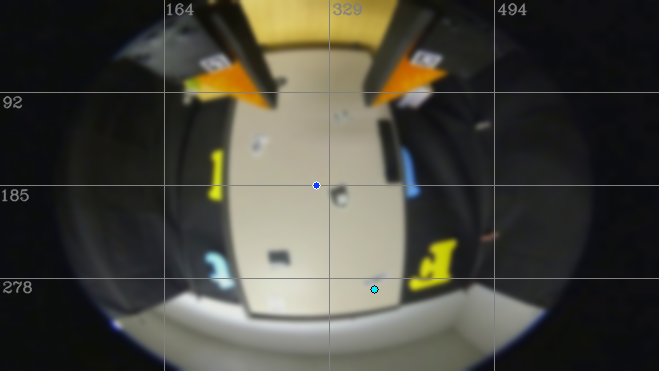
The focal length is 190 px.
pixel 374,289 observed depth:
34cm
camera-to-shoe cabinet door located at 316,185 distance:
35cm
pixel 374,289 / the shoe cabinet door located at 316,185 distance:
29cm
